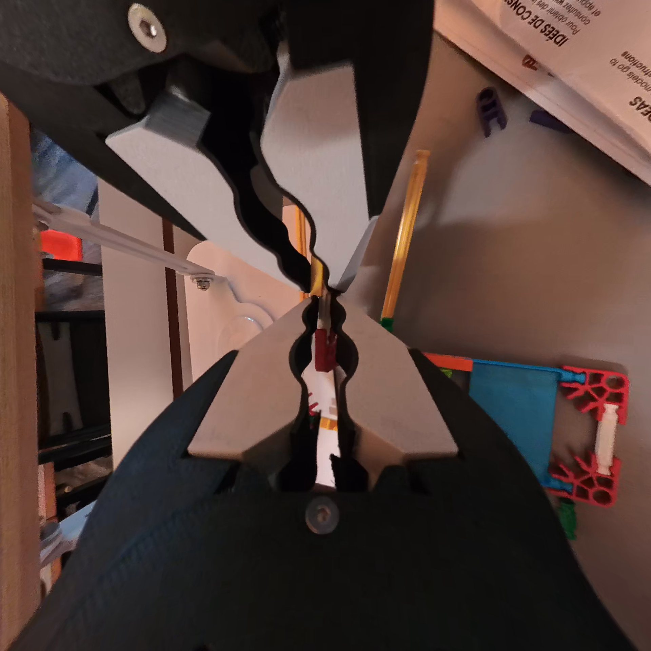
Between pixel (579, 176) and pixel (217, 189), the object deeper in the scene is pixel (579, 176).
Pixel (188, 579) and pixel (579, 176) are 20.5 cm apart.
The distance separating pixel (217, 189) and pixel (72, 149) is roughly 3.7 cm.
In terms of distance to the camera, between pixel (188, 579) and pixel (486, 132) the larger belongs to pixel (486, 132).
